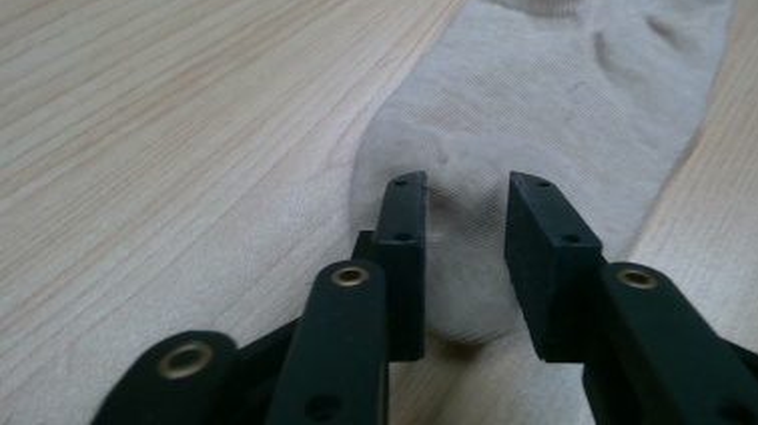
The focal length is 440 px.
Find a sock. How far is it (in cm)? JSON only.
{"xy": [556, 89], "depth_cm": 13.9}
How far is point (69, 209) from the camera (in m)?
0.114
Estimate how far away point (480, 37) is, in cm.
14.8
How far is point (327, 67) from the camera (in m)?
0.143
